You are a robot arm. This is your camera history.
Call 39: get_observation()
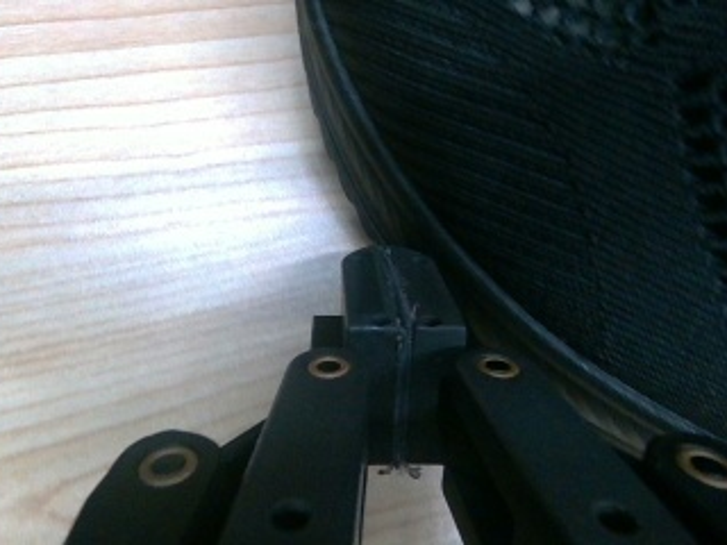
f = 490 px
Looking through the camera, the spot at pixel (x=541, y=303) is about 9.0 cm away.
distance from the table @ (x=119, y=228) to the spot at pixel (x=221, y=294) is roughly 3.0 cm
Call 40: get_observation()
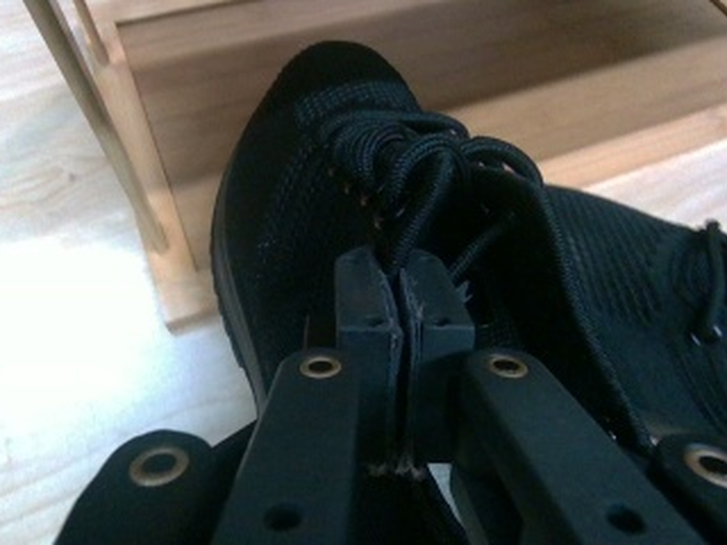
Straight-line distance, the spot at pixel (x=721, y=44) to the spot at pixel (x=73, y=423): 47.7 cm.
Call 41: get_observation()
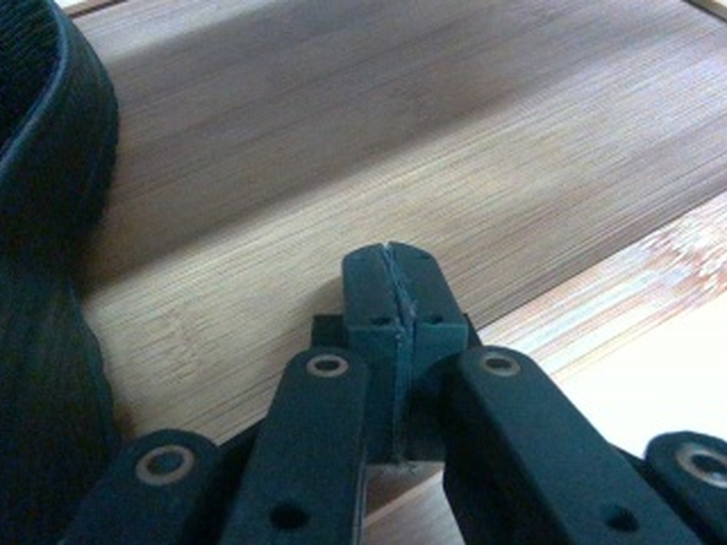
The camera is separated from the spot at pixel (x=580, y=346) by 10.9 cm.
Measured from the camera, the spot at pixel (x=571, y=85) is 15.7 cm away.
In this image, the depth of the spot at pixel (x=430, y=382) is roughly 7.8 cm.
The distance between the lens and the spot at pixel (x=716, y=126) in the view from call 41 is 14.5 cm.
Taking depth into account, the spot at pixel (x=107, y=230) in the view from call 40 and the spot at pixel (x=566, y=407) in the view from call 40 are 24.4 cm apart.
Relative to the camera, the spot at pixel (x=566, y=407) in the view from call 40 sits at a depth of 6.6 cm.
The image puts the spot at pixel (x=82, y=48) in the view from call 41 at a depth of 14.9 cm.
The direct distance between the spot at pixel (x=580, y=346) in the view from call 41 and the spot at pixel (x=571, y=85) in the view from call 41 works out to 9.0 cm.
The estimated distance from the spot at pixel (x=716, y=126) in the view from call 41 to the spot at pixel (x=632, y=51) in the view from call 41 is 3.8 cm.
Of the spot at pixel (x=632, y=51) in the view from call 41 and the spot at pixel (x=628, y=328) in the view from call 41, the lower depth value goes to the spot at pixel (x=628, y=328) in the view from call 41.
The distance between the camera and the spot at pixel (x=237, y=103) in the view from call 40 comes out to 28.9 cm.
